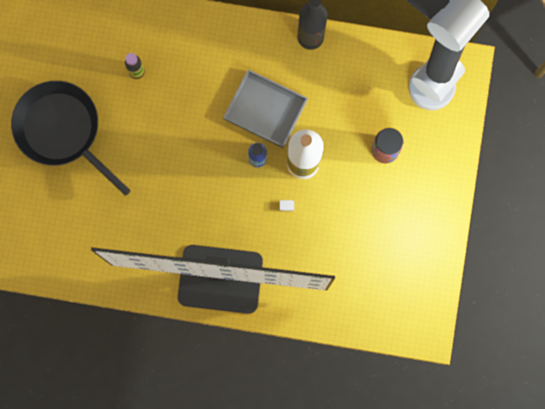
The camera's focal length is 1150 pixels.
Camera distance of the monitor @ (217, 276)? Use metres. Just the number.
3.0

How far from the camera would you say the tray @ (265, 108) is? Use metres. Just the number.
3.2

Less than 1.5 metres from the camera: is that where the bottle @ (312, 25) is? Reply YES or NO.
NO

